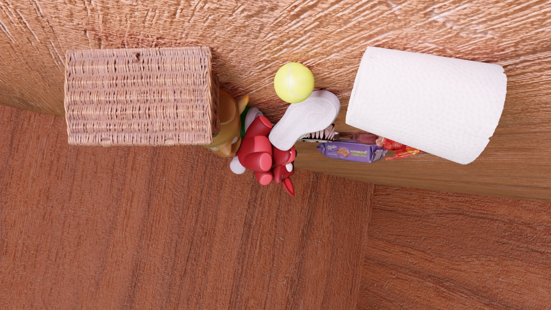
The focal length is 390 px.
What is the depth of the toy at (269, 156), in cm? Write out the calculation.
Endpoints: (263, 115), (263, 184)
Actual size ~ 17.9 cm
Size in the image = 184 - 115 = 69 px
Distance from the camera = focal length * actual size / size in the image = 390 * 17.9 / 69 = 101.2 cm
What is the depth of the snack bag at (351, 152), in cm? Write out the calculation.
Endpoints: (317, 145), (385, 155)
Actual size ~ 21.4 cm
Size in the image = sqrt((385 - 317)**2 + (155 - 145)**2) = 69 px
Distance from the camera = focal length * actual size / size in the image = 390 * 21.4 / 69 = 121.0 cm
